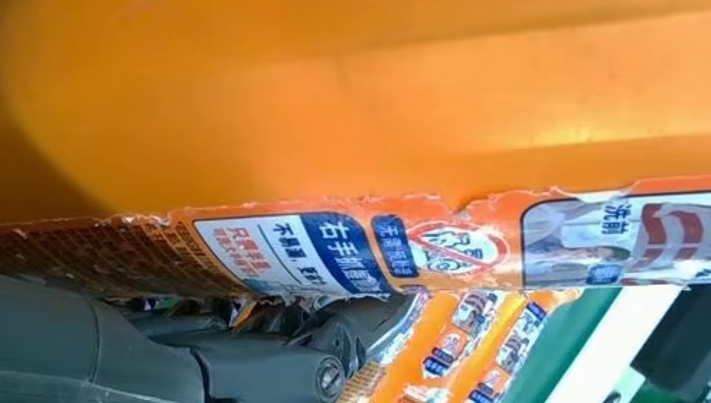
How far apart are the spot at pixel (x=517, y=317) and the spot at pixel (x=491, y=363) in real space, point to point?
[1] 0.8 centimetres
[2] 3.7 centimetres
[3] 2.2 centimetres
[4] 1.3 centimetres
2

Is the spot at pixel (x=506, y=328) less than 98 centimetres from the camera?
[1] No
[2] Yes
2

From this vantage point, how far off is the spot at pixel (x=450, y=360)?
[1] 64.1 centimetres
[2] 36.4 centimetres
2

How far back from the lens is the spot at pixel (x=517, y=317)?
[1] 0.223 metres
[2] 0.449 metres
2

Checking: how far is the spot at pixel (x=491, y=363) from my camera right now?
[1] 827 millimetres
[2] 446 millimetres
2

